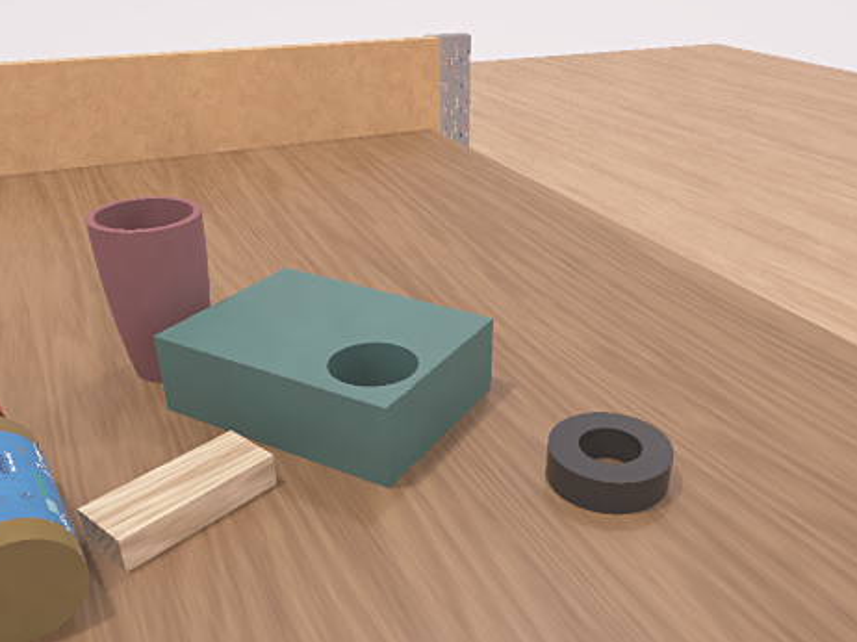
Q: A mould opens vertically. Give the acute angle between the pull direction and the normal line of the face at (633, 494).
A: Approx. 90 deg.
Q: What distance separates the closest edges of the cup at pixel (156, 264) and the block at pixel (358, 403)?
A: Approx. 0.7 cm.
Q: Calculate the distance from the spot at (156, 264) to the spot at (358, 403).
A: Approx. 15.2 cm.
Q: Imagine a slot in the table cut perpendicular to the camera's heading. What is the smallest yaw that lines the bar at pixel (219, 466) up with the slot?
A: Approx. 49 deg.
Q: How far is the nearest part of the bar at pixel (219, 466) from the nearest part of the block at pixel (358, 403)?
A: Approx. 1.8 cm.
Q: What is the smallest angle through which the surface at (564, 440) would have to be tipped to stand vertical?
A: Approx. 90 deg.
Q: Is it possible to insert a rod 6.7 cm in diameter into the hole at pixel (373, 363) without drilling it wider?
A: Nope.
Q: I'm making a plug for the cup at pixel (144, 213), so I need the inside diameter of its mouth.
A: Approx. 5.4 cm.
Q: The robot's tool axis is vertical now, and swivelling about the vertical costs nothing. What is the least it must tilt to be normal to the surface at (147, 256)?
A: Approx. 89 deg.
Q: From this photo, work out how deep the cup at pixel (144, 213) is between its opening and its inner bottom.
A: Approx. 9.3 cm.
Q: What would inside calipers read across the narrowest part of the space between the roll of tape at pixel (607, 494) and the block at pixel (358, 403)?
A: Approx. 6.0 cm.
